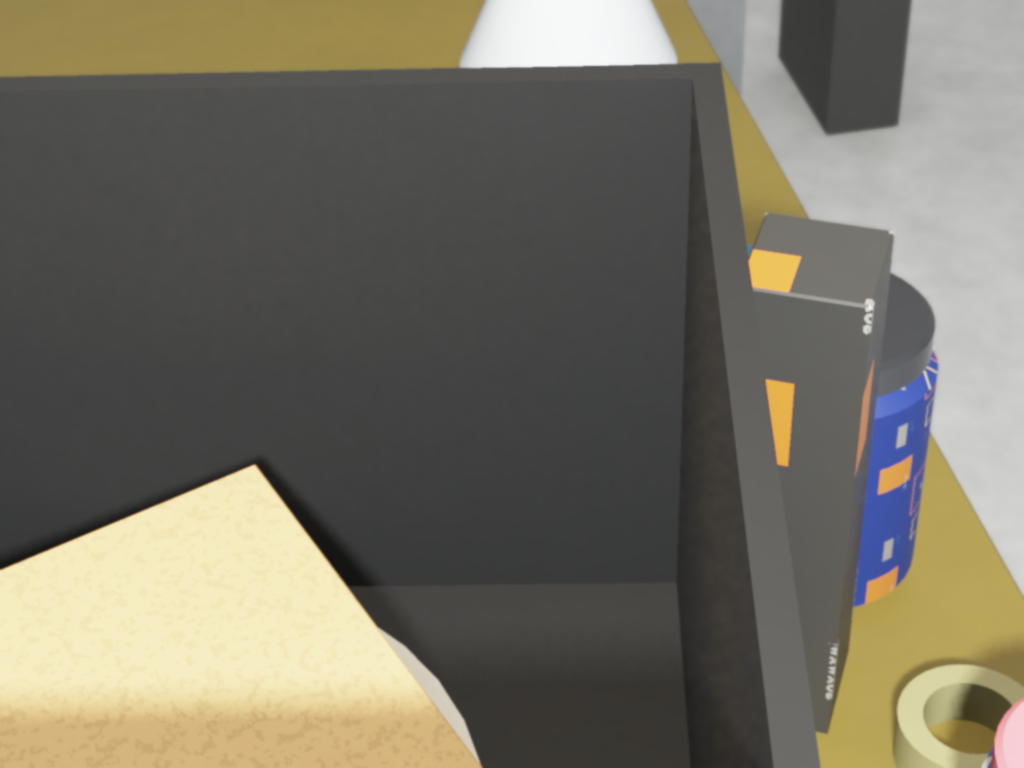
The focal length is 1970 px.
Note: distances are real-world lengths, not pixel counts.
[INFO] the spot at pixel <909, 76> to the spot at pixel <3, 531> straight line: 176.6 cm
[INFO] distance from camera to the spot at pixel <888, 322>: 68.1 cm
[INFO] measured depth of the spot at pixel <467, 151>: 62.7 cm
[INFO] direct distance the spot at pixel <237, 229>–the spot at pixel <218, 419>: 8.2 cm
